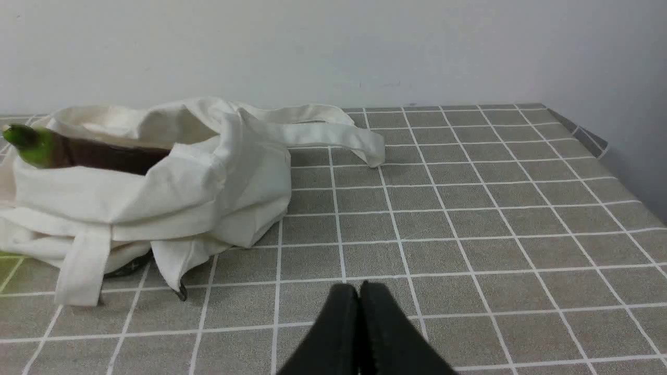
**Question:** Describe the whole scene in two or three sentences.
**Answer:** A crumpled white cloth item that looks like a bag lies on the left side of a grey surface marked with white grid lines. A dark object with a green end, which looks like an eggplant, rests in its folds. Black gripper fingers show at the bottom edge, and there is a plain pale wall behind.

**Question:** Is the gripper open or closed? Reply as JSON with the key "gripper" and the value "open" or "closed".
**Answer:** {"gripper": "closed"}

**Question:** What's the distance from my viewpoint to the bag at (172,192)?
**Answer:** I'd estimate 11.7 inches.

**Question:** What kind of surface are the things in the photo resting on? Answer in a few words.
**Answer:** A grey surface with white grid lines

**Question:** I want to know how far the eggplant at (78,153) is from the camera.
**Answer:** 14.1 inches.

